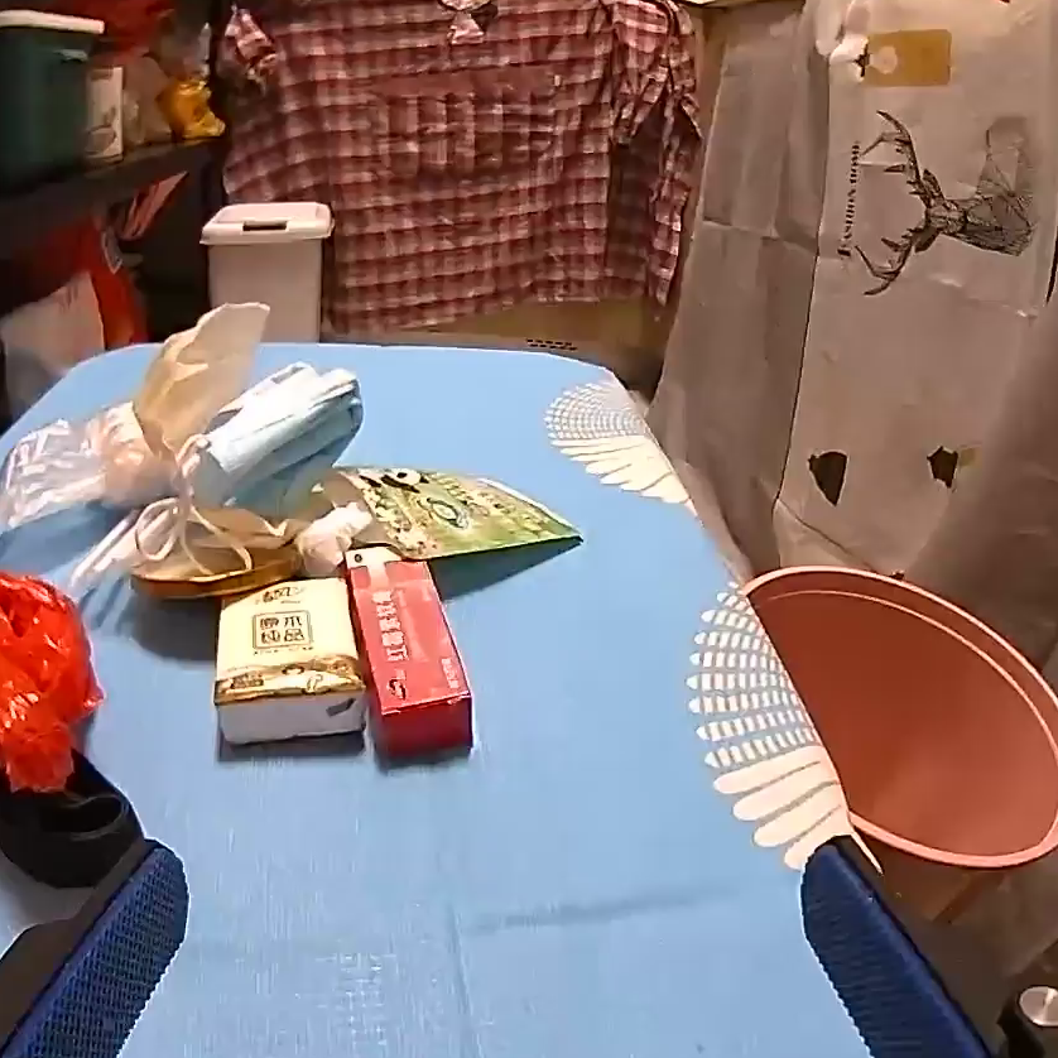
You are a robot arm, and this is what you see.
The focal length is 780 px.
please estimate depth for the red box
Use inches. Number only. 11.0
The red box — how wide is it in reality in inches? Number only. 1.3
Who's farther from the camera here, the pink bin or the green packet near (437, 517)? pink bin
